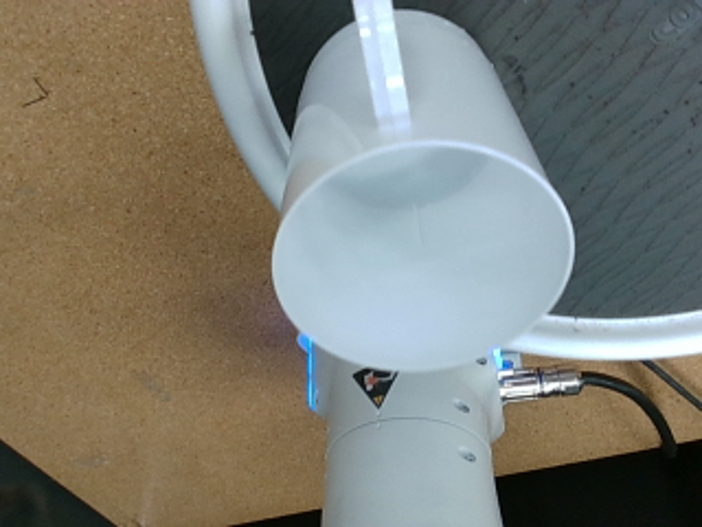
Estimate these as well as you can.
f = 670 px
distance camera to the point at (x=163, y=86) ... 41.7 cm.
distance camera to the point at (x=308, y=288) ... 18.4 cm.
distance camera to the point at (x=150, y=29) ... 39.2 cm.
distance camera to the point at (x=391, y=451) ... 39.9 cm.
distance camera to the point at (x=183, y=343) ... 58.5 cm.
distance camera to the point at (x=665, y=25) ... 20.8 cm.
